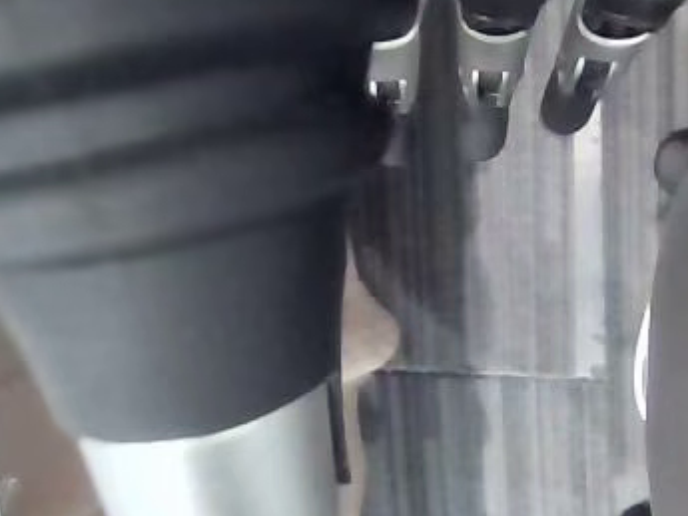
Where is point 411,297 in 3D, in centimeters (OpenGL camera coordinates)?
(7.8, -4.6, -69.5)

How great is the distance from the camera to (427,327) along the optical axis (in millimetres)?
688

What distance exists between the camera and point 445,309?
0.674 metres

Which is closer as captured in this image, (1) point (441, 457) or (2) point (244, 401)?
(2) point (244, 401)

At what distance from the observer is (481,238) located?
640 mm

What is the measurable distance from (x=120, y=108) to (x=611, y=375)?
0.627m

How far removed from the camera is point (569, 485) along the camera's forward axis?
0.630 metres

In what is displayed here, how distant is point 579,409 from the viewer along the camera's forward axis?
0.613 m

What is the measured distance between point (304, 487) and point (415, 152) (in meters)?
0.619

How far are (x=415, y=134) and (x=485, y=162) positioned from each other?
0.086 m

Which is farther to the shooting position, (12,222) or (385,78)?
(385,78)

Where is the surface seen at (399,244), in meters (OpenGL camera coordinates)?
(0.064, 0.016, -0.693)

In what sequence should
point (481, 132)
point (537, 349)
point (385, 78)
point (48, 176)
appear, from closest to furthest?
point (48, 176), point (385, 78), point (481, 132), point (537, 349)

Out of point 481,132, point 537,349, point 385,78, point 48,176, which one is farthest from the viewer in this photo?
point 537,349

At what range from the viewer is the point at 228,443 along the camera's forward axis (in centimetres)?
6.6

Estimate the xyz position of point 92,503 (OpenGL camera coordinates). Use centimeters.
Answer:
(-11.6, -11.4, -29.0)

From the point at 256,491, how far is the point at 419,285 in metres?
0.624

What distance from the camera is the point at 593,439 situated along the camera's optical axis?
61.0cm

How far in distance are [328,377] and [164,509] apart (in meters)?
0.022

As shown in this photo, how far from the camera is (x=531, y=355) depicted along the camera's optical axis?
0.632m

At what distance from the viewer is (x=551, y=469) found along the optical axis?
637 mm

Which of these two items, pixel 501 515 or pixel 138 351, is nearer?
pixel 138 351

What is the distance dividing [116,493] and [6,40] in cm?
4.7
